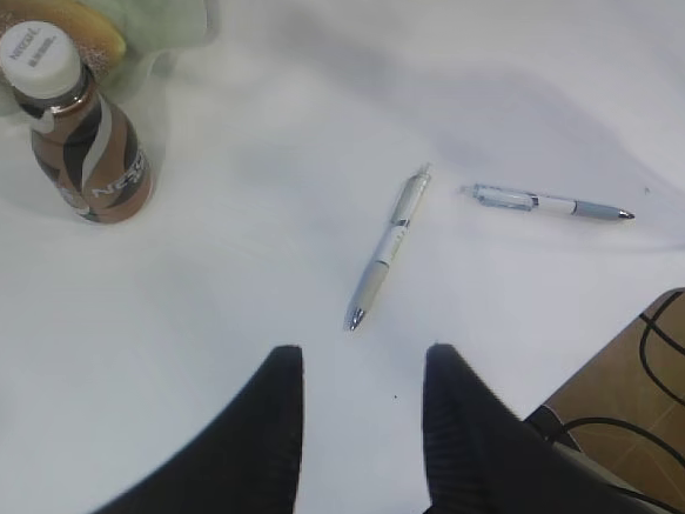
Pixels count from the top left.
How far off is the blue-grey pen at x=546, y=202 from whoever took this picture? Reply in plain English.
18.4 inches from the camera.
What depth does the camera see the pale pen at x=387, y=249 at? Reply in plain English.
16.9 inches from the camera.
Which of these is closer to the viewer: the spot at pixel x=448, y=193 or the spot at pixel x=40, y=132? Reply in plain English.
It's the spot at pixel x=40, y=132.
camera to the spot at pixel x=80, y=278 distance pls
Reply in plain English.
Looks like 15.7 inches.
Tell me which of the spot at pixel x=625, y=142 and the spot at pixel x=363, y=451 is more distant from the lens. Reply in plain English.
The spot at pixel x=625, y=142.
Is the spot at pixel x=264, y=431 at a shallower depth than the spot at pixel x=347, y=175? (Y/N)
Y
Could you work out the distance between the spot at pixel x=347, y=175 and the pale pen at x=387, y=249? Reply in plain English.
Best guess: 2.7 inches.
